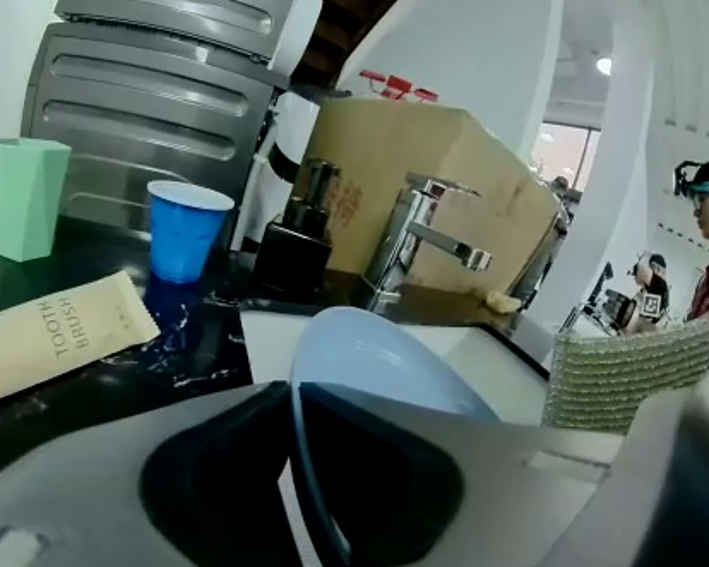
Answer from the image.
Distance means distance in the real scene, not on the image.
How long would a straight line from pixel (391, 286) to pixel (149, 124) be? Answer: 518 mm
How long would a straight line from pixel (417, 194) to pixel (187, 143) be? Answer: 427 mm
How long would a straight line from pixel (317, 232) to pixel (300, 139) be? Answer: 1009 mm
